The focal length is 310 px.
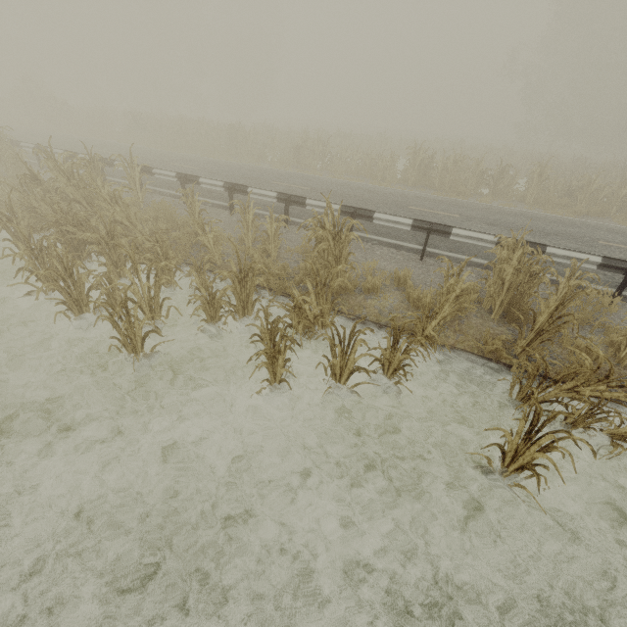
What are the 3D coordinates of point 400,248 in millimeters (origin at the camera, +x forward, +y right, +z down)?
(8531, 2359, -1773)

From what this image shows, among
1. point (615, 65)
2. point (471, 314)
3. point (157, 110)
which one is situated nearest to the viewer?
point (471, 314)

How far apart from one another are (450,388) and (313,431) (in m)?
2.45

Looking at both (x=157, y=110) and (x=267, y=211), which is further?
(x=157, y=110)

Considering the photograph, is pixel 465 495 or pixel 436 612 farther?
pixel 465 495

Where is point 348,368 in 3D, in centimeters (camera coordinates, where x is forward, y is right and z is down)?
(437, 48, 77)

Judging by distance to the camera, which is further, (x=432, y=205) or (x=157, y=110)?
(x=157, y=110)

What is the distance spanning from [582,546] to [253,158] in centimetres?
2076

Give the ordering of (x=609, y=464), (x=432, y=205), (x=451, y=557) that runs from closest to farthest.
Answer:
1. (x=451, y=557)
2. (x=609, y=464)
3. (x=432, y=205)

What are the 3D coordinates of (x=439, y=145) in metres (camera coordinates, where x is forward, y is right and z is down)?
(28.84, 11.58, -15.46)

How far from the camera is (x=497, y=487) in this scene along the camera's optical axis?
379 cm

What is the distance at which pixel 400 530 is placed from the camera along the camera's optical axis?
3.55 meters

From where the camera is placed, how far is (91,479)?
3.77m

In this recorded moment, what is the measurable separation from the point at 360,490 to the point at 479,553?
1.39m

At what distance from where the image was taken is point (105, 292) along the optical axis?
18.4ft

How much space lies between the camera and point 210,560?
126 inches

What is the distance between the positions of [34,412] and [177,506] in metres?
2.70

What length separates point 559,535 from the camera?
3.63 metres

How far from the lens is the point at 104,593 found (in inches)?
115

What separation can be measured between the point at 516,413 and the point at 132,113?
30.7 metres
